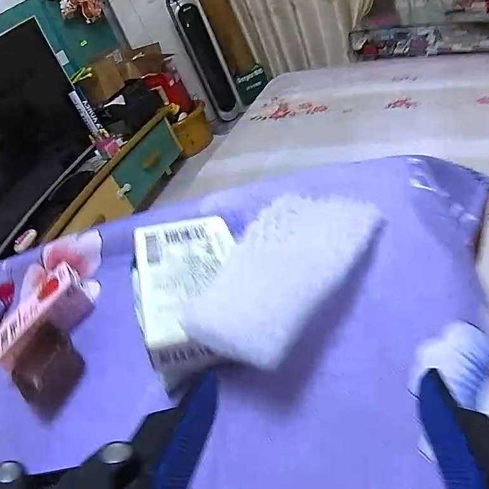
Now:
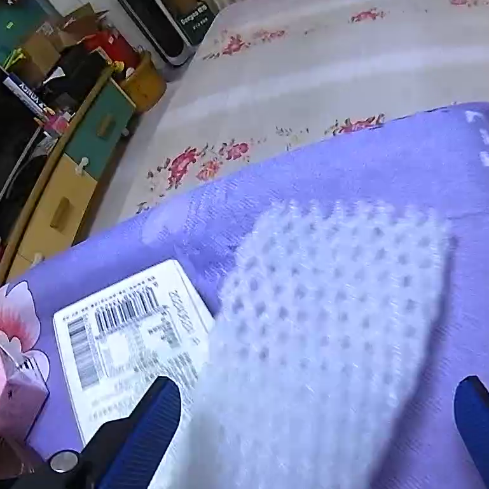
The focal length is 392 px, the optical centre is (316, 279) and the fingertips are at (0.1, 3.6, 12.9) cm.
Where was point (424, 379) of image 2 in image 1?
[350, 285]
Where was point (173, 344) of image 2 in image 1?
[211, 253]
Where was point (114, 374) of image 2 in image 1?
[171, 262]
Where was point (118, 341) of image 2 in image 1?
[177, 247]
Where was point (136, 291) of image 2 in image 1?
[193, 227]
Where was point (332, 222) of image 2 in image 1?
[316, 204]
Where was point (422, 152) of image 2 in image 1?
[377, 176]
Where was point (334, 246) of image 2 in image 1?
[312, 210]
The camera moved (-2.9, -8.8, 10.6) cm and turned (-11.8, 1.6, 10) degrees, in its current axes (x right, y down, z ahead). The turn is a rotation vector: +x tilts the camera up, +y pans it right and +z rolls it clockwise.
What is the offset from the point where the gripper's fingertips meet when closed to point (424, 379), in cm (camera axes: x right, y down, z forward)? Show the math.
Match in image 1: (350, 285)
Lens distortion: small
Corrected for the turn = (350, 285) rotated by (11.8, -1.6, -10) degrees = (333, 199)
Disparity in y = 199 - 379 = -180 px
Pixels from centre = 199 - 279 = -80 px
Depth = (focal length · move down - pixels from centre · move ahead) / disparity = (392 · (-8.8) - (-80) · 10.6) / (-180) = (-3449.6 - (-848)) / (-180) = -2601.6 / (-180) = 14.5 cm
Right of the camera ≈ 4.2 cm
Down from the camera ≈ 3.8 cm
Offset = (right, down, depth) - fingertips = (4.2, 3.8, 14.5) - (0.1, 3.6, 12.9) = (4.1, 0.2, 1.6) cm
Between the fingers? maybe
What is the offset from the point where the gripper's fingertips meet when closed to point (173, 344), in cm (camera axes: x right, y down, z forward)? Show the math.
Match in image 1: (211, 253)
Lens distortion: small
Corrected for the turn = (211, 253) rotated by (11.8, -1.6, -10) degrees = (185, 190)
Disparity in y = 190 - 344 = -154 px
Pixels from centre = 190 - 279 = -89 px
Depth = (focal length · move down - pixels from centre · move ahead) / disparity = (392 · (-8.8) - (-89) · 10.6) / (-154) = (-3449.6 - (-943.4)) / (-154) = -2506.2 / (-154) = 16.3 cm
Right of the camera ≈ -6.3 cm
Down from the camera ≈ 2.8 cm
Offset = (right, down, depth) - fingertips = (-6.3, 2.8, 16.3) - (0.1, 3.6, 12.9) = (-6.4, -0.8, 3.4) cm
Between the fingers? no
